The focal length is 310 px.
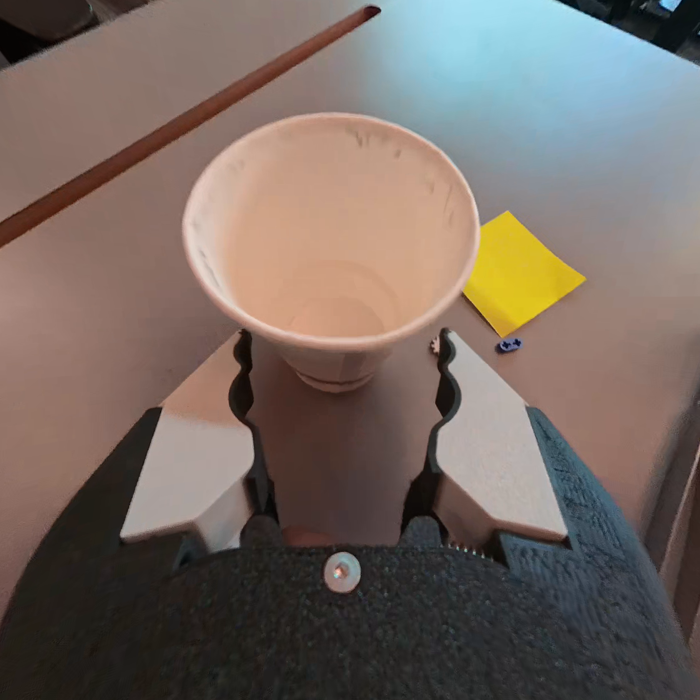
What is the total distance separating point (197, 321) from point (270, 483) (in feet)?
0.367

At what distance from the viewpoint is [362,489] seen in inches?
6.63

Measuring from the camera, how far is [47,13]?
307 millimetres

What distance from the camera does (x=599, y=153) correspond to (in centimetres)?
27.0

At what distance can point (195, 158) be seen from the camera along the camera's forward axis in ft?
0.825

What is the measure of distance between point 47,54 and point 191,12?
0.463ft

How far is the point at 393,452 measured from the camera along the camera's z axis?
0.176m

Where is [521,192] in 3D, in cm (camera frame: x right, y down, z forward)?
(13.6, -12.4, 25.1)

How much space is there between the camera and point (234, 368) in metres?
0.102

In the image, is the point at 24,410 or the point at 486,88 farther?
the point at 486,88

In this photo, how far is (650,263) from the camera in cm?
23.0

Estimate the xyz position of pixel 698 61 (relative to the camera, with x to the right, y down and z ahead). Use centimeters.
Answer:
(166.8, -137.1, 152.5)

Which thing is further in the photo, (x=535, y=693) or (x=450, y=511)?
(x=450, y=511)

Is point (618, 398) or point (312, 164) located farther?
point (618, 398)

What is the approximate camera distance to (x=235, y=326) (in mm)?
201

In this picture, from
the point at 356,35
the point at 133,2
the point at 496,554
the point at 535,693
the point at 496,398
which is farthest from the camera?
the point at 133,2

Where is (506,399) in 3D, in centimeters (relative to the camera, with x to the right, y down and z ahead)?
(4.6, 1.5, 9.1)

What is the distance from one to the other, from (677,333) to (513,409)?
21.5 cm

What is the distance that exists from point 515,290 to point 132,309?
25.8 centimetres

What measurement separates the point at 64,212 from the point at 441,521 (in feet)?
1.017

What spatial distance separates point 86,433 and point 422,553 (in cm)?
20.3

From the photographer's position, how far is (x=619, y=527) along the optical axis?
5.9cm

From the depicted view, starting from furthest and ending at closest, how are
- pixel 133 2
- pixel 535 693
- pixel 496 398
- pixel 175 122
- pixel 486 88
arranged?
pixel 133 2 > pixel 486 88 > pixel 175 122 > pixel 496 398 > pixel 535 693
